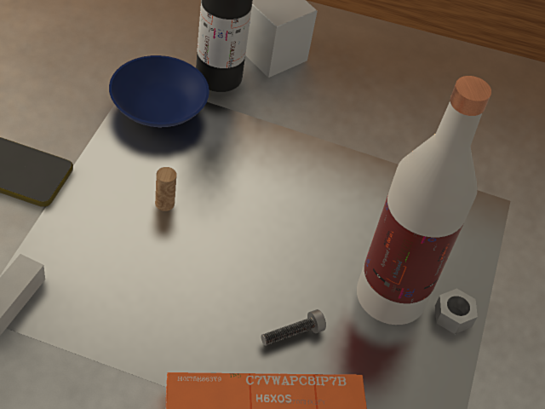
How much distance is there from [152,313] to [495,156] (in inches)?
18.91

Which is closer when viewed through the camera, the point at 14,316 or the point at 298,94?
the point at 14,316

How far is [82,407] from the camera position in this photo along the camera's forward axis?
33.54 inches

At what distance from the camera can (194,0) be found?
4.119 feet

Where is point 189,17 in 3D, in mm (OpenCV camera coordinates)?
(-112, -252, 1231)

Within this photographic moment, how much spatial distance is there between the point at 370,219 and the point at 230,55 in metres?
0.262

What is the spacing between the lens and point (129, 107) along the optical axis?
109.8 centimetres

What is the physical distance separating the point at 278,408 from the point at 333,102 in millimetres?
457

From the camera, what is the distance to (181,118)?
1098 mm

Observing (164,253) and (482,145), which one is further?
(482,145)

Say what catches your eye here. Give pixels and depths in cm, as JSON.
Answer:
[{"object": "bowl", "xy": [158, 90], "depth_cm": 112.8}, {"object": "bottle", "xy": [424, 212], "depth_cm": 81.7}]

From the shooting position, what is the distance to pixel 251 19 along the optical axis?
1147 mm

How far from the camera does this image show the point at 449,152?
786 millimetres

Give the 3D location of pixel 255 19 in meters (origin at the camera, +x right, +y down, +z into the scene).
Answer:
(-0.022, -0.231, 1.141)

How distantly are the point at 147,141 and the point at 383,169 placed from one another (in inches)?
11.12

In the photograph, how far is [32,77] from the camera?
1.121 m

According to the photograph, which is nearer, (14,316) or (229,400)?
(229,400)

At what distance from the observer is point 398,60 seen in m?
1.228
